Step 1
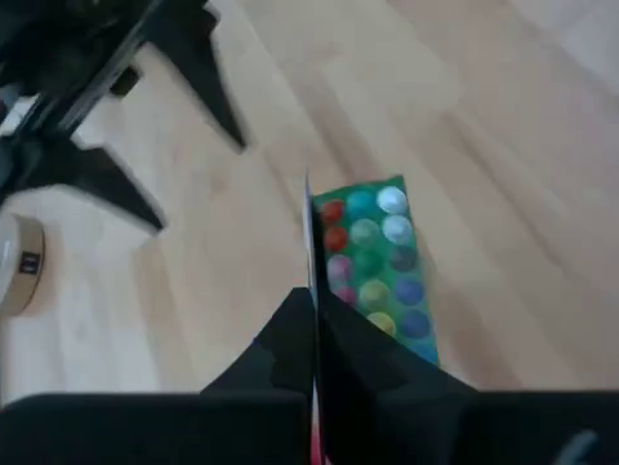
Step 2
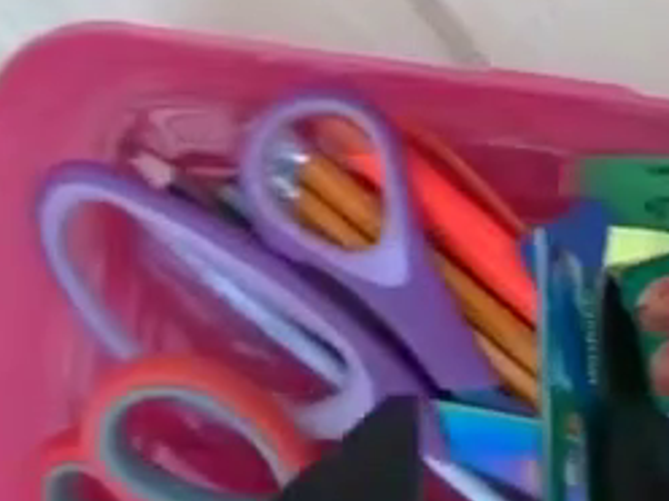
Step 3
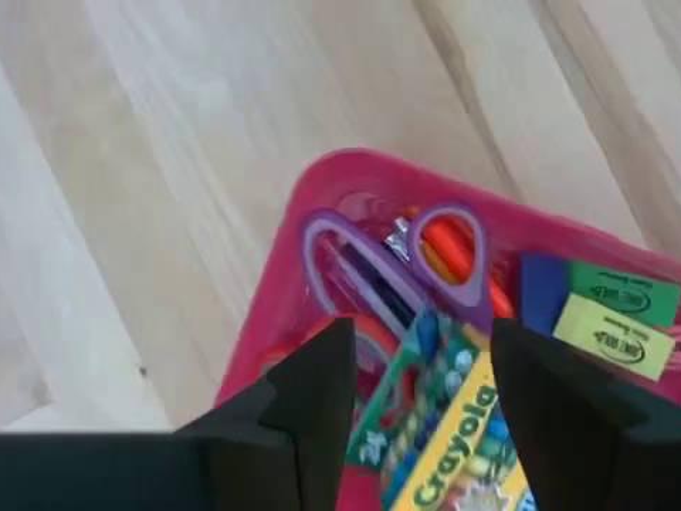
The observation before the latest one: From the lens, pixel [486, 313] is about 18.0 centimetres away.
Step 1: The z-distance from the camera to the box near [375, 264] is 11.0 centimetres.
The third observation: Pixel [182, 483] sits 3.8 centimetres from the camera.
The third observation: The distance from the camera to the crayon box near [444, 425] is 15.3 centimetres.
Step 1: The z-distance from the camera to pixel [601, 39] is 22.1 centimetres.
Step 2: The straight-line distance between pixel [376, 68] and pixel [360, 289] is 4.4 centimetres.
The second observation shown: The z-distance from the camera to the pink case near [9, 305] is 18.6 centimetres.
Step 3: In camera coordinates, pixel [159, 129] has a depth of 22.5 centimetres.
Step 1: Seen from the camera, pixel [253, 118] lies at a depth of 35.1 centimetres.
